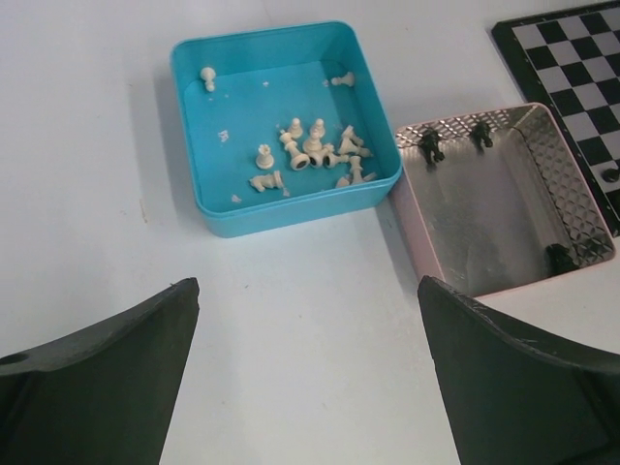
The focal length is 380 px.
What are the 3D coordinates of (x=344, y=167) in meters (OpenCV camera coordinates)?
(0.032, -0.070, 0.388)

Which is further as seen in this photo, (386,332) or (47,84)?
(47,84)

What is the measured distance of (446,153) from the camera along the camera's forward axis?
404 millimetres

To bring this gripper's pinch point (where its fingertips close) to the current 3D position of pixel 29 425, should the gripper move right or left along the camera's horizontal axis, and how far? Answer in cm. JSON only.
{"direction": "left", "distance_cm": 4.4}

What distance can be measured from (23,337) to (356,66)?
1.296 feet

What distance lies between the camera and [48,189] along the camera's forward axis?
1.164 feet

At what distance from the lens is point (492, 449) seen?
0.293 ft

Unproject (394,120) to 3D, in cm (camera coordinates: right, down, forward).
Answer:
(8.9, -12.6, 41.4)

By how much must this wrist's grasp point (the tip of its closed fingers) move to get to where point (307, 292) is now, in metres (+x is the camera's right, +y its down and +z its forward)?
(-0.003, 0.034, 0.199)

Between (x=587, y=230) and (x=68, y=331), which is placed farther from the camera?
(x=587, y=230)

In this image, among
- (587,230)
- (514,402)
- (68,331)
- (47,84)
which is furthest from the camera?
(47,84)

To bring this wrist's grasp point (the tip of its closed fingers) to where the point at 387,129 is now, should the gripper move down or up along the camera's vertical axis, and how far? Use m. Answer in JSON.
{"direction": "up", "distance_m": 0.116}

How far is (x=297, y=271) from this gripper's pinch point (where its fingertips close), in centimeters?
20.5

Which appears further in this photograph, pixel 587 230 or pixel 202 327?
pixel 587 230

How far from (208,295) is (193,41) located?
241 millimetres

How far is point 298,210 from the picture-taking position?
33.8 cm

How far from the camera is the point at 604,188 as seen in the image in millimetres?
393

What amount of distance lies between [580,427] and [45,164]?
0.438 metres

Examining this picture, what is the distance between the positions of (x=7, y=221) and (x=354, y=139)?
337mm

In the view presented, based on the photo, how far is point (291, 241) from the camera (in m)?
0.362

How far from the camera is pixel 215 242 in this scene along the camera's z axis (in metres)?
0.355

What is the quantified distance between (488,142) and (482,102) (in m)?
0.062

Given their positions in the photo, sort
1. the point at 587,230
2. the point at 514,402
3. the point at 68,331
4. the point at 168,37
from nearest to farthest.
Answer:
the point at 514,402, the point at 68,331, the point at 587,230, the point at 168,37

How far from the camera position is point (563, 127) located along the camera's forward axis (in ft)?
1.354

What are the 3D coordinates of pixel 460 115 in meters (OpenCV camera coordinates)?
(0.147, -0.120, 0.376)

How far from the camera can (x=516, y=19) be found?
1.503 ft

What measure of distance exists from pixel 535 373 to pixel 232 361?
0.288 metres
